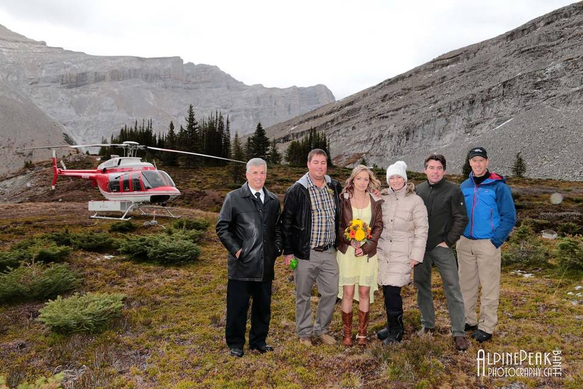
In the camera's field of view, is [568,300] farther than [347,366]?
Yes

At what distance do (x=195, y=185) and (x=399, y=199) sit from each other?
39.9m

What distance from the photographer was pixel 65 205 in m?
24.4

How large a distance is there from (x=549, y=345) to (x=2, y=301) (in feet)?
33.9

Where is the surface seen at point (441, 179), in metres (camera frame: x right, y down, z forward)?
(2.48, -0.26, 5.30)

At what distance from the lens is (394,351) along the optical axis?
15.7 feet

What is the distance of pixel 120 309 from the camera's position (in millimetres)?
6344

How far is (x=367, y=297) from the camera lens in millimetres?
5113

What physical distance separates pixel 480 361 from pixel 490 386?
532mm

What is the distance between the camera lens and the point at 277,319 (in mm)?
6480

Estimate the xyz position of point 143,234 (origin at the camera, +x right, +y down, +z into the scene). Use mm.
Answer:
(-6598, 1768, 14297)

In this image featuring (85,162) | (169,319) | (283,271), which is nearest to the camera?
(169,319)

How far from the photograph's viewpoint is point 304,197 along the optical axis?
16.4 ft

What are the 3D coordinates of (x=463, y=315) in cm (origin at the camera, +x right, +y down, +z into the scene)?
(272, 192, 509)

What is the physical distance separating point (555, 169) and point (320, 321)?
81.9 m

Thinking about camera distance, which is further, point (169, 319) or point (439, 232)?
point (169, 319)

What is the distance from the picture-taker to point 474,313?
563 centimetres

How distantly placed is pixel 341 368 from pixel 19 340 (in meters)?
5.32

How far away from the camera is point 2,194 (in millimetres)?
41219

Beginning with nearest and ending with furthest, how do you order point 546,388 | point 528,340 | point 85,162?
point 546,388 < point 528,340 < point 85,162

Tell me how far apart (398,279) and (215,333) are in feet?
11.1

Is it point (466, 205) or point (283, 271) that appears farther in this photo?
point (283, 271)

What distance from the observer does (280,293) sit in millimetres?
8070
